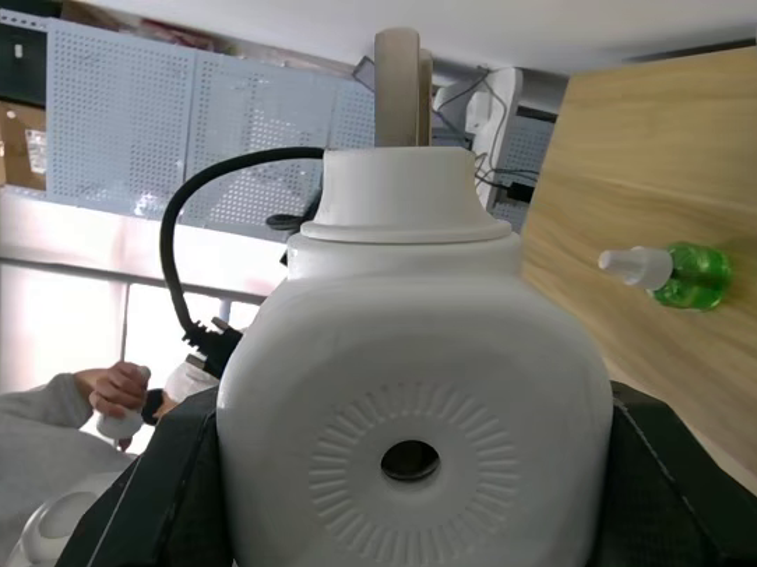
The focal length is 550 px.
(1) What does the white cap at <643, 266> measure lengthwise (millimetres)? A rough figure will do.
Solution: 50 millimeters
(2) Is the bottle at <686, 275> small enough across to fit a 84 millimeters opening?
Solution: yes
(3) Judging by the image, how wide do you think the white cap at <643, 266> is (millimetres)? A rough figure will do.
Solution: 26 millimeters
